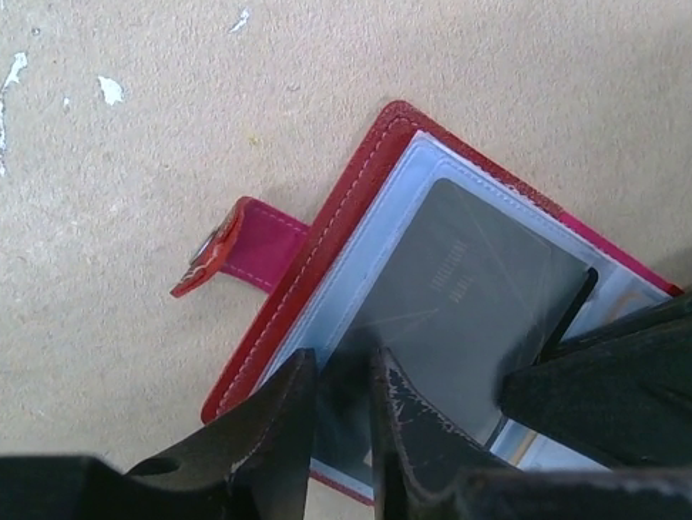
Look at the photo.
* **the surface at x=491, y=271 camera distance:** 15.0 cm.
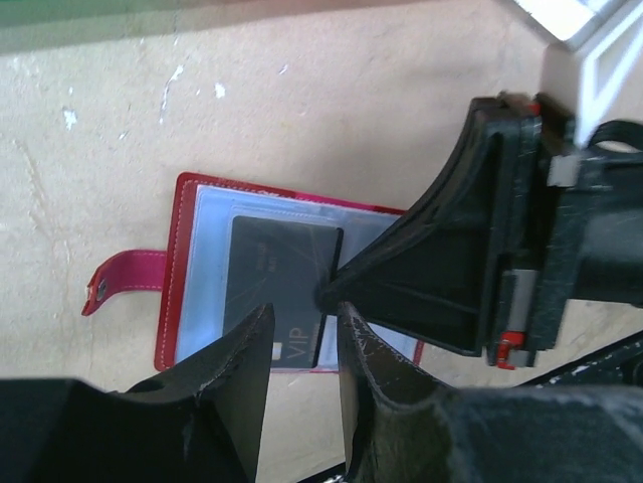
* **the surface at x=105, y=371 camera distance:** 19.5 cm.
